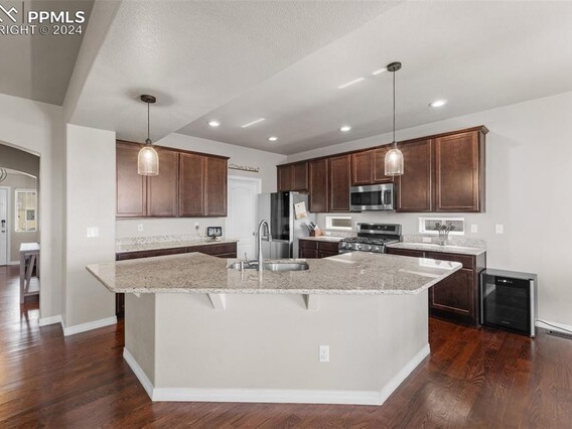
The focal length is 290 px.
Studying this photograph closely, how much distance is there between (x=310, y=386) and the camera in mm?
2037

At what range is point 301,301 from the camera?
79.5 inches

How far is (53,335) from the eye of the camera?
312 centimetres

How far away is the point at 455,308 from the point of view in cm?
354

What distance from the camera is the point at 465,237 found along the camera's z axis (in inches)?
156

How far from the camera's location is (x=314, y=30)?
5.10ft

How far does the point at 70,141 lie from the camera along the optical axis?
320 cm

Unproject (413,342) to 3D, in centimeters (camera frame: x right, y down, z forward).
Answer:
(108, 109, 249)

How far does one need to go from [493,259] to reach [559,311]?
0.80 meters

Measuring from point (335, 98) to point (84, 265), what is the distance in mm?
3451

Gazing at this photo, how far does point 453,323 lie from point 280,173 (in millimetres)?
4018

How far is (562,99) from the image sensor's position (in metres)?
3.31

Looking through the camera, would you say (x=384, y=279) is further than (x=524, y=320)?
No

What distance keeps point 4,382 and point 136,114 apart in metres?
2.49

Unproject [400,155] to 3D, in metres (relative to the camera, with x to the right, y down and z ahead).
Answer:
(1.00, -0.51, 2.55)

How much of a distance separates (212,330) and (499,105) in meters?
4.14

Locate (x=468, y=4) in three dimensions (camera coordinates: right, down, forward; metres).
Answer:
(1.14, -1.31, 1.83)

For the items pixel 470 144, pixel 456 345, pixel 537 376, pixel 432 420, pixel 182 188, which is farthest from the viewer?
pixel 182 188

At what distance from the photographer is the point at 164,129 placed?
3.36m

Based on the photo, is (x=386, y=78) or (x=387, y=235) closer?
(x=386, y=78)

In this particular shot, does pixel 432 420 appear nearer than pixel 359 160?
Yes

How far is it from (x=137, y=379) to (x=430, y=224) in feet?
13.4

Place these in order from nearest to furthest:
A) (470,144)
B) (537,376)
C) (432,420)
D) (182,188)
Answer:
(432,420) → (537,376) → (470,144) → (182,188)
